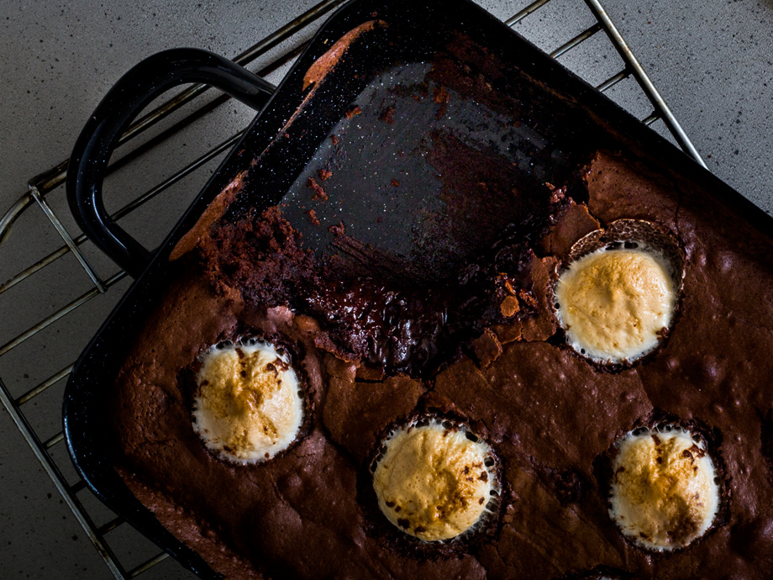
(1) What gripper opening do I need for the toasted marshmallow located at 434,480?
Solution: Around 3.2 cm
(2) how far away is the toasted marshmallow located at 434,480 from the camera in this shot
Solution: Around 28.9 cm
